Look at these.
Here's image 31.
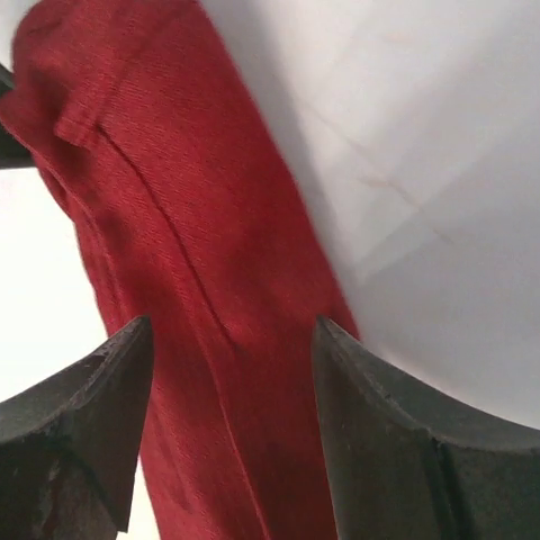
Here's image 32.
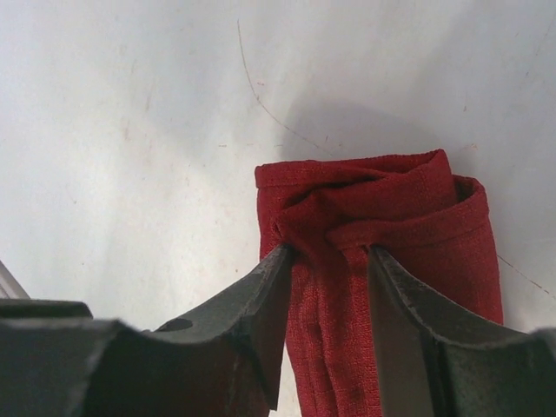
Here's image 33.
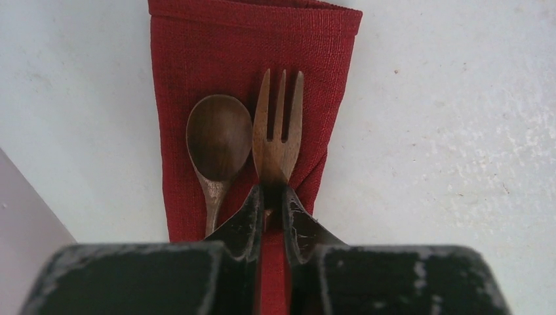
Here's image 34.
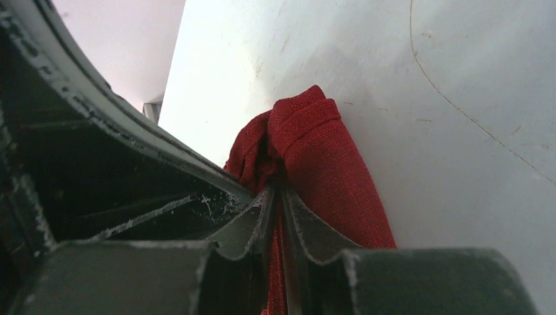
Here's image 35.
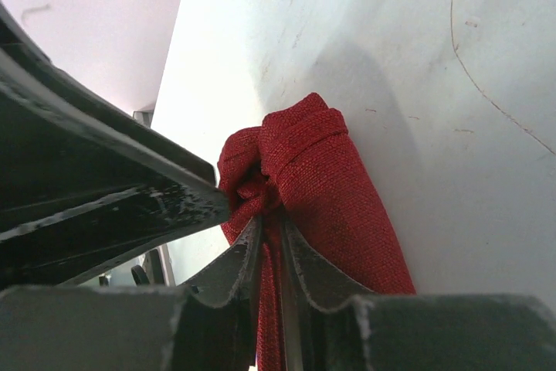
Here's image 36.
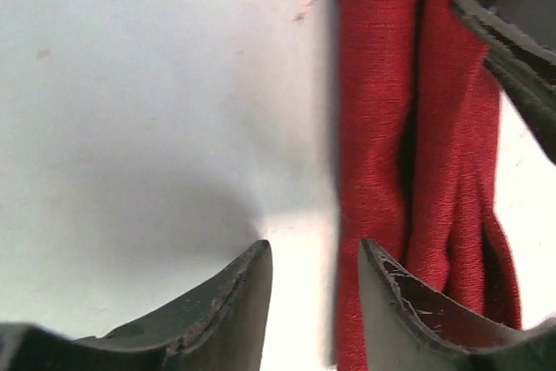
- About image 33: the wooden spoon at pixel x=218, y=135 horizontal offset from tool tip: Left: 0.030 m.
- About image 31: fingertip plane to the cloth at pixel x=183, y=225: 0.030 m.
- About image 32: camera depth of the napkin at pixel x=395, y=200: 0.129 m.
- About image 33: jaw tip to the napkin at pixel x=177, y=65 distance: 0.082 m.
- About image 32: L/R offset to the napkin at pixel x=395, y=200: Right: 0.023 m.
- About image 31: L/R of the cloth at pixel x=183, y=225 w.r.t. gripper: Left.
